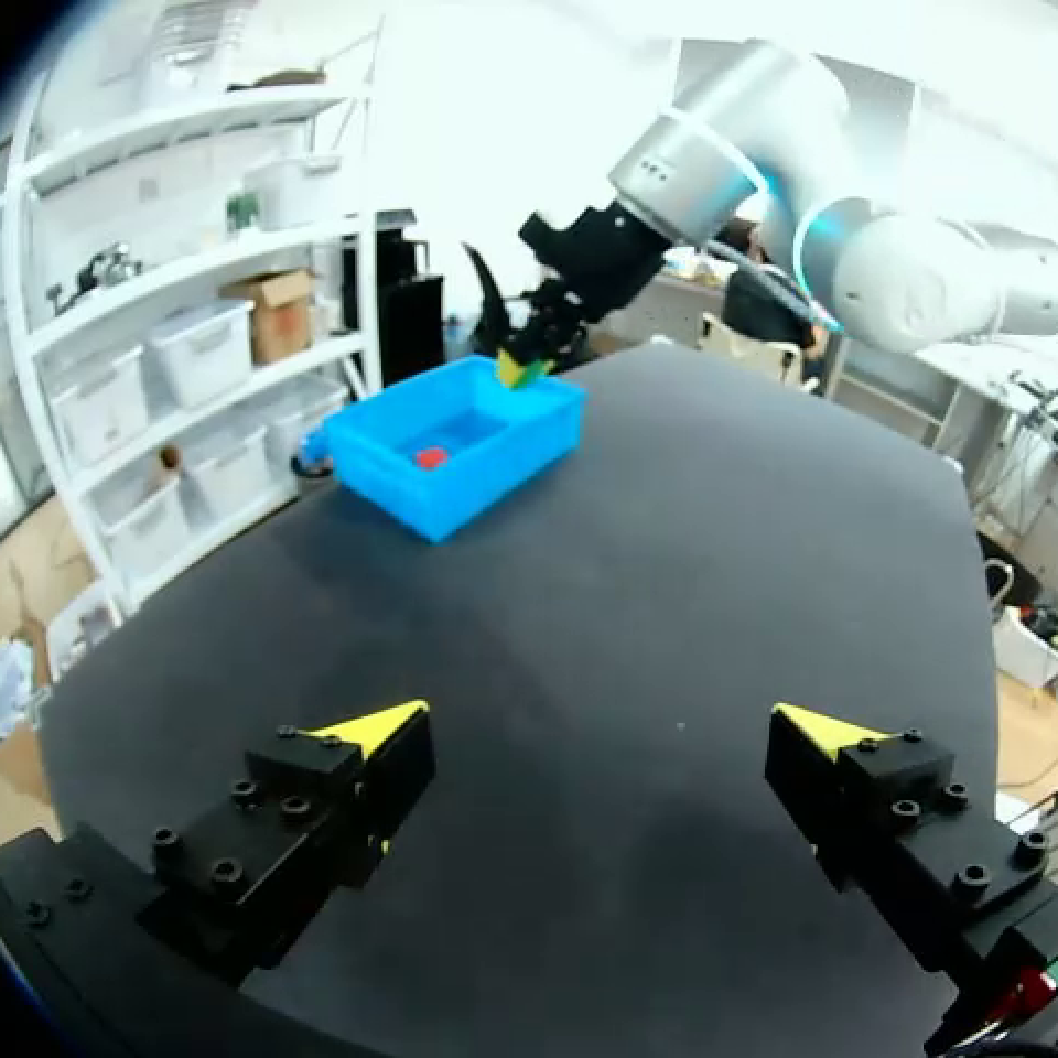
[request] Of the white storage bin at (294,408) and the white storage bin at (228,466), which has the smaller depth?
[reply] the white storage bin at (228,466)
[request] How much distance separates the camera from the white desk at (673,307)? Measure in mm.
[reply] around 2994 millimetres
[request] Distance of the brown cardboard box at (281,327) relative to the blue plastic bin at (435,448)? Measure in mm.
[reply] around 1119 millimetres
